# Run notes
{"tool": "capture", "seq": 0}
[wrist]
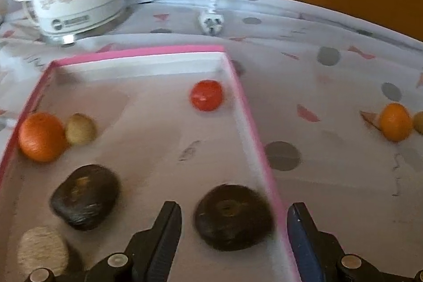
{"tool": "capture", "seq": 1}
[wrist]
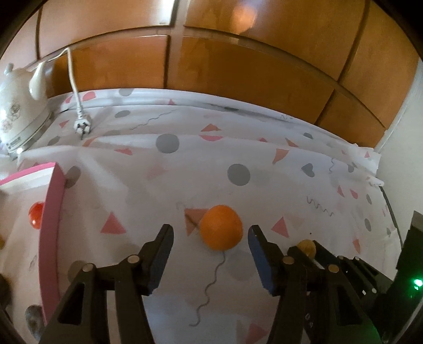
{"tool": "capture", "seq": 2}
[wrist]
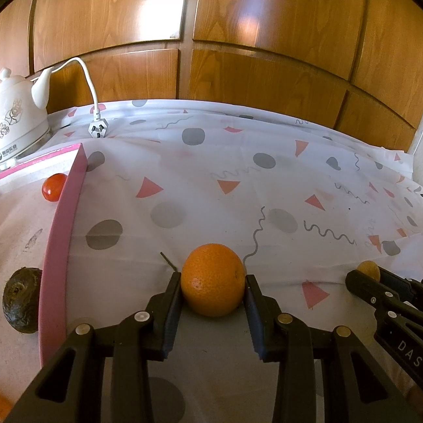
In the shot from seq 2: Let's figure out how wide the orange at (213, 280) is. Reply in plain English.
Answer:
Best guess: 3.5 centimetres.
